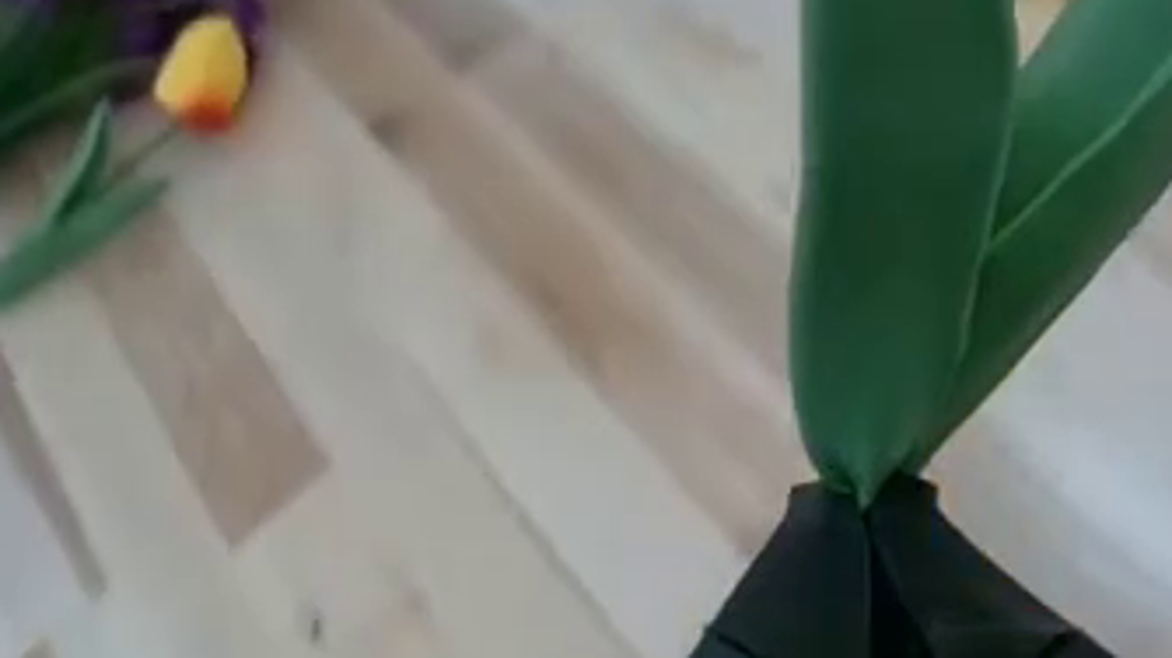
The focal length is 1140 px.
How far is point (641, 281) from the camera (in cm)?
40.7
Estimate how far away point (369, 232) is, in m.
0.455
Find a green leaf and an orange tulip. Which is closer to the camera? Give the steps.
Green leaf: pixel (879, 264), depth ≈ 10.5 cm
Orange tulip: pixel (201, 78), depth ≈ 50.3 cm
Comparison: 10.5 < 50.3
Answer: green leaf
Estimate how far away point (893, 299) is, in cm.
10.6
